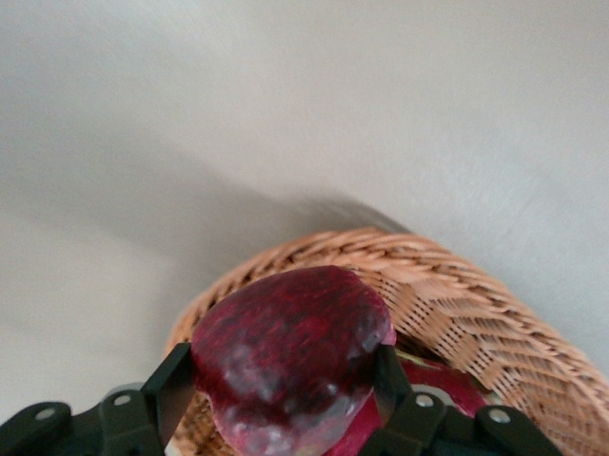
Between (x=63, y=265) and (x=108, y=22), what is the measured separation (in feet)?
0.572

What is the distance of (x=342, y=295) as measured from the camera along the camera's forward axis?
142 millimetres

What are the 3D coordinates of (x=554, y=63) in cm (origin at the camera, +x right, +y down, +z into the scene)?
(16.2, -11.1, 23.9)

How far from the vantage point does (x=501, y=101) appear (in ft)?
0.806

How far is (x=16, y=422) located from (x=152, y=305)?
18.8 centimetres

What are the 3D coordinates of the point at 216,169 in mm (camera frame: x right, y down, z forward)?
(-63, -44, 257)

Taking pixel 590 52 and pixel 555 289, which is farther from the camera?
pixel 555 289

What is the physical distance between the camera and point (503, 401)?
0.280 metres

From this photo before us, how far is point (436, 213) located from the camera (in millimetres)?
266

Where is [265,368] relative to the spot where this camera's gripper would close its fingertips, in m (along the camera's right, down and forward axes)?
(-0.004, -0.017, -0.042)

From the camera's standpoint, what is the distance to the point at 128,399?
11.1 centimetres

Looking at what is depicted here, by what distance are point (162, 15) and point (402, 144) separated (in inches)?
6.93

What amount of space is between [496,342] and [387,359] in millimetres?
164

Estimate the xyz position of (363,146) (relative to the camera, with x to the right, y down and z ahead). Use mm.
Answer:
(38, -59, 253)

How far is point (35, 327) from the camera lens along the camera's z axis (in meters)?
0.289

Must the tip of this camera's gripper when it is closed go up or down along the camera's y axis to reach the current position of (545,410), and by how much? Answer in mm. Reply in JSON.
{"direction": "down", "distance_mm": 69}

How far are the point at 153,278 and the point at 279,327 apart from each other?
0.184m

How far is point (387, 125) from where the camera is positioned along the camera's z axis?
0.250 metres

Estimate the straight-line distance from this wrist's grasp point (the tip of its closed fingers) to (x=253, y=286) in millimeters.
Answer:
45

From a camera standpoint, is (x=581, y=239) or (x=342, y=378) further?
(x=581, y=239)

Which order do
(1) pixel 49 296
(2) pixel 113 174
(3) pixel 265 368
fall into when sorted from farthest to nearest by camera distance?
(1) pixel 49 296 > (2) pixel 113 174 > (3) pixel 265 368

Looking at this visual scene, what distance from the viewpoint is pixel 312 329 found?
0.129m

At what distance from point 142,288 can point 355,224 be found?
6.64 inches

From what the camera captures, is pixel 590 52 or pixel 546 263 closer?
pixel 590 52

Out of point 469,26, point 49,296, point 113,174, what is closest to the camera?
point 469,26

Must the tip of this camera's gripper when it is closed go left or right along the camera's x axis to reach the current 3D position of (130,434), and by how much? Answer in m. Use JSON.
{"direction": "left", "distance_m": 0.033}

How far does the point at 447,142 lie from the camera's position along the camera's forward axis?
0.253 meters
